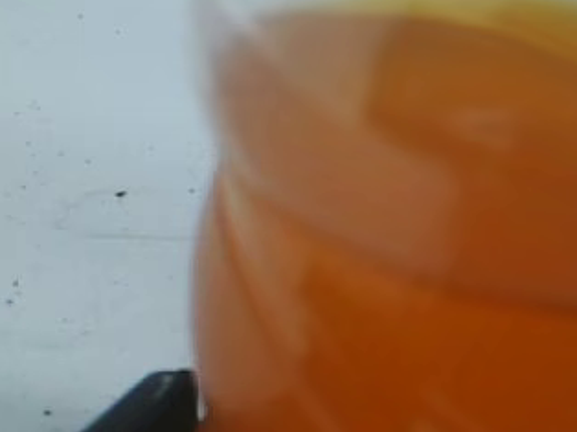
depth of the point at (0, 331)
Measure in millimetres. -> 160 mm
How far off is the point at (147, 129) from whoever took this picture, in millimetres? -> 216 mm
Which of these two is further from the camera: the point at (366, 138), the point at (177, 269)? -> The point at (366, 138)
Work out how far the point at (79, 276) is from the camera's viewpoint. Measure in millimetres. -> 172 mm
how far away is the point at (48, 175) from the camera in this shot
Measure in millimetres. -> 198 mm
